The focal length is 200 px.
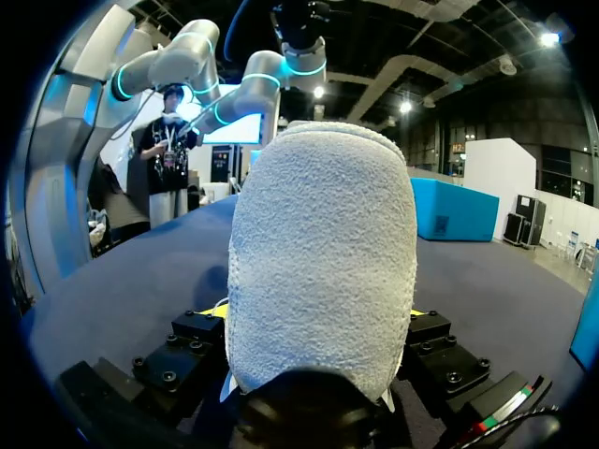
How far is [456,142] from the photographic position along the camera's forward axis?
4.543 meters

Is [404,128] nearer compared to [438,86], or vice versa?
[438,86]

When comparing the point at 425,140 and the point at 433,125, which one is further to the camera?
the point at 425,140

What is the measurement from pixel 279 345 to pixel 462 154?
666.9cm

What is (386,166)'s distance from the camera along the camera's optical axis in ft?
0.200

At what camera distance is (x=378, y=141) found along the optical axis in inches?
2.57

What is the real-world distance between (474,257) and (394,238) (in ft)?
1.325

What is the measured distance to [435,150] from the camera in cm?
537.8

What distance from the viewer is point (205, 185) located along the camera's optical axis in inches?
149.34

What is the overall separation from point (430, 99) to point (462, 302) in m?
6.752

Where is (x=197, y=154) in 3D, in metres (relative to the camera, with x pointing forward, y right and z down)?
(3.686, -2.587, -1.701)

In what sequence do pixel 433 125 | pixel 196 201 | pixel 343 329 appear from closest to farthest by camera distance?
pixel 343 329, pixel 196 201, pixel 433 125

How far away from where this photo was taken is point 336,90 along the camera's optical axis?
206.73 inches

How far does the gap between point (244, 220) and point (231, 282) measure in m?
0.021

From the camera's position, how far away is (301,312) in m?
0.051

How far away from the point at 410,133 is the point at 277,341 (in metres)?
8.187

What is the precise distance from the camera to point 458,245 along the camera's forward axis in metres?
0.376

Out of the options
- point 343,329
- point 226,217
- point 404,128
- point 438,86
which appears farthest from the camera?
point 404,128

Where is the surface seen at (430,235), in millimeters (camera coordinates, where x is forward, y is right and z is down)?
(403, 278, 12)

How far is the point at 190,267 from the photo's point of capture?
21.8cm

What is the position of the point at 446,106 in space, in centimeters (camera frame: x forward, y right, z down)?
(433.7, 437.6, -403.2)

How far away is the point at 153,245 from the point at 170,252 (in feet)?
0.186

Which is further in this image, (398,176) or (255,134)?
(255,134)
